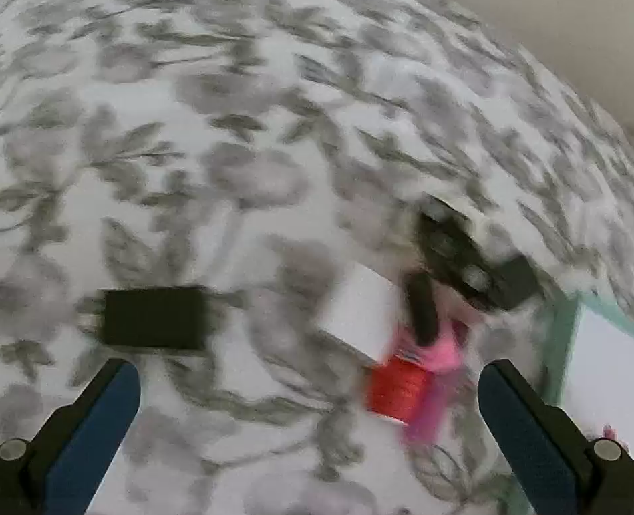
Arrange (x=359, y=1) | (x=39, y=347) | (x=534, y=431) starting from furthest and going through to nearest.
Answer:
(x=359, y=1)
(x=39, y=347)
(x=534, y=431)

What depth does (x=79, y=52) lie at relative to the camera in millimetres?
258

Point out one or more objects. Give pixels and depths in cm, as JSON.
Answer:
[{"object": "pink watch", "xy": [441, 356], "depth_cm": 18.9}, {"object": "small black block", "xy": [153, 318], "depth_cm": 17.4}, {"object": "mint-rimmed tray", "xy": [555, 356], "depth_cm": 24.0}, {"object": "red spool", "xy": [394, 385], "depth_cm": 20.8}, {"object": "desk", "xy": [40, 108], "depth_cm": 23.3}, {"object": "white box", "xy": [360, 316], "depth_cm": 20.9}]

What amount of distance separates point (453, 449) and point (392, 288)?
10.7 centimetres

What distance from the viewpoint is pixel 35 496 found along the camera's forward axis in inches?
2.12

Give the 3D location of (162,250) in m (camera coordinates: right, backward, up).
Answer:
(-0.088, -0.222, 0.003)

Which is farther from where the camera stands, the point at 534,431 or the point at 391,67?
the point at 391,67

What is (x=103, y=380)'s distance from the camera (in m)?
0.092

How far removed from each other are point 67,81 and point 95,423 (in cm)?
27.3

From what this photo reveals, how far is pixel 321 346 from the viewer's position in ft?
0.737

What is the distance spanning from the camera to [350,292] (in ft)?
0.696

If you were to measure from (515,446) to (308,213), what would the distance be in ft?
0.624

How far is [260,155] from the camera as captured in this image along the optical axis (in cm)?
25.8

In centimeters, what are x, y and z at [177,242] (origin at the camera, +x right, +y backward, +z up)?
(-8.0, -22.6, 0.9)

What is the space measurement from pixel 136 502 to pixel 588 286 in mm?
351

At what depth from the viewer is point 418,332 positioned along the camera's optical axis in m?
0.193

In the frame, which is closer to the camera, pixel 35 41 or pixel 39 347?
pixel 39 347

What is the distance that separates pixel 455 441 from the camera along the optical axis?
0.726 feet
